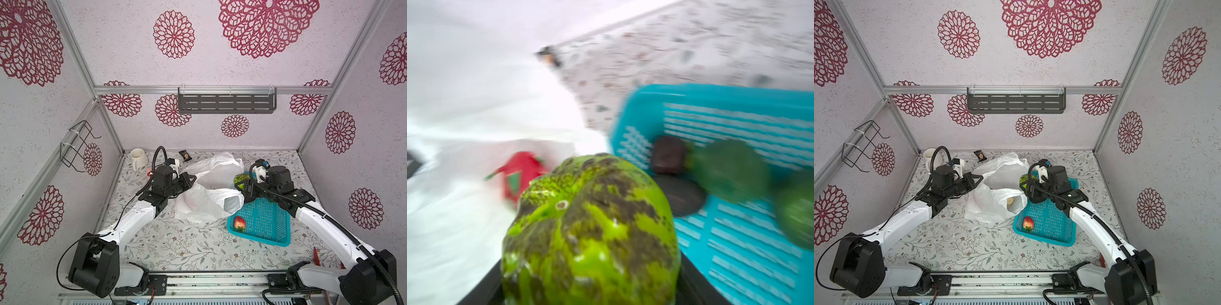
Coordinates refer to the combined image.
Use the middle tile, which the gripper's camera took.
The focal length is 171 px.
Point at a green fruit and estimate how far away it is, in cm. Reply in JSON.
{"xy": [590, 232], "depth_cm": 5.5}
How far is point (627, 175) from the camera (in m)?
0.07
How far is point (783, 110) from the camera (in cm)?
15.6
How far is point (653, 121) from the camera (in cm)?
25.0
